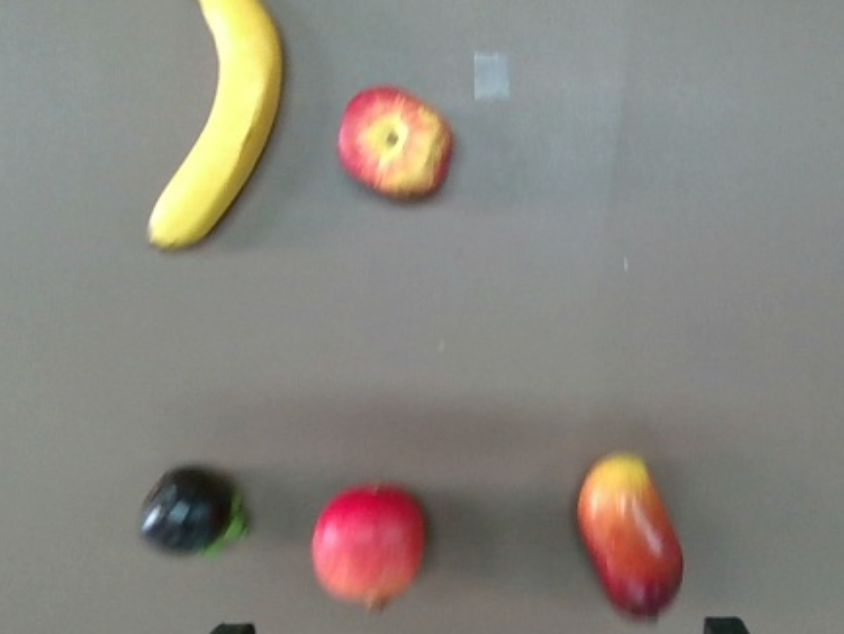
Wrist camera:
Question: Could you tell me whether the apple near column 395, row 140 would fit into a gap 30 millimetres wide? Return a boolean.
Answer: False

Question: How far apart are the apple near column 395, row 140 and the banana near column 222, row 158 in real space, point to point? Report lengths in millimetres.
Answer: 120 millimetres

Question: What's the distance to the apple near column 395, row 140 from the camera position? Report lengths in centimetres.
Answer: 47.1 centimetres

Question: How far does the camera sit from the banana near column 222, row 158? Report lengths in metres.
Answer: 0.494 metres

